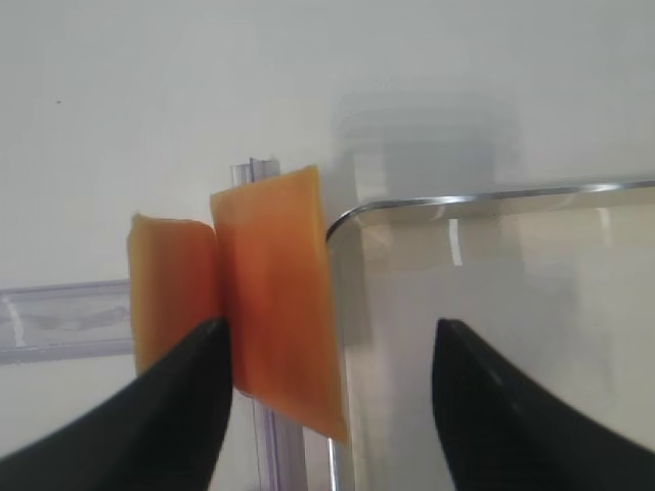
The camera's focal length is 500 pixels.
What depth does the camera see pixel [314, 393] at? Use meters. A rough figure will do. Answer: 0.16 meters
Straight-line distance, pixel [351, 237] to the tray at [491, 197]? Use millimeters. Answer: 65 millimeters
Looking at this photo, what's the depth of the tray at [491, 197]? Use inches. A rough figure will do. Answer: 9 inches
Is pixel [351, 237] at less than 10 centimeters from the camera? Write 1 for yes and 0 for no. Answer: 0
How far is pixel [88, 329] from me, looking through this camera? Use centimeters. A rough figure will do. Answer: 24 centimeters
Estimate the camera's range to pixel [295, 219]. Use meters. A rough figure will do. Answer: 0.16 meters
